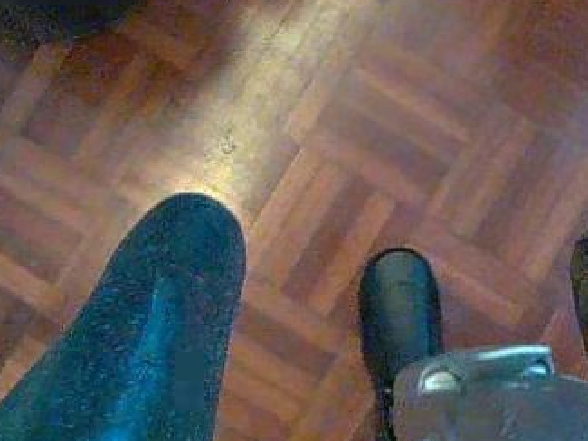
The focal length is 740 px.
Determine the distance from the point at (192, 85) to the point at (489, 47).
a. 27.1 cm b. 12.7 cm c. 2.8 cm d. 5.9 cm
a
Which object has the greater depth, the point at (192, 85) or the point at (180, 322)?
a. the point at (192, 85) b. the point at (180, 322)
a
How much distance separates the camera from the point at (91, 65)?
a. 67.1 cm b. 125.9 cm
a
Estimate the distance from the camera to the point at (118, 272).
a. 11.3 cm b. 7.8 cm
b
